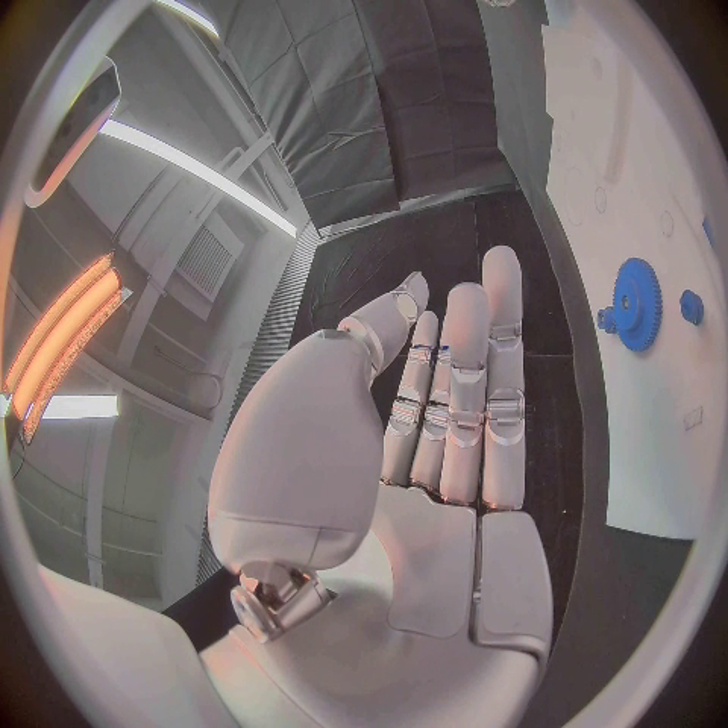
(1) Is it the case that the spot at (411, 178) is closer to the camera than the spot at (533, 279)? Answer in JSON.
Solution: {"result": false}
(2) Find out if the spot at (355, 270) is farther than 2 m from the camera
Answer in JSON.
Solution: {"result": false}
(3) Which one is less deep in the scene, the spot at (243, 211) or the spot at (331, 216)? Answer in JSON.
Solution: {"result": "spot at (331, 216)"}
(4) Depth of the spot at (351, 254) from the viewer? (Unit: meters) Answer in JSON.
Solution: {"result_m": 1.150}
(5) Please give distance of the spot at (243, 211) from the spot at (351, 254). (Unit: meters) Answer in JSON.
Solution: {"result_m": 1.469}
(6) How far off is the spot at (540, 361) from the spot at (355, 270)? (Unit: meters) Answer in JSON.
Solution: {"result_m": 0.937}
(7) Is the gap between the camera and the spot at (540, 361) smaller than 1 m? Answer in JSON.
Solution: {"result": true}
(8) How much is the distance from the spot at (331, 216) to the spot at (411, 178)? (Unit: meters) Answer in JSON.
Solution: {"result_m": 0.573}
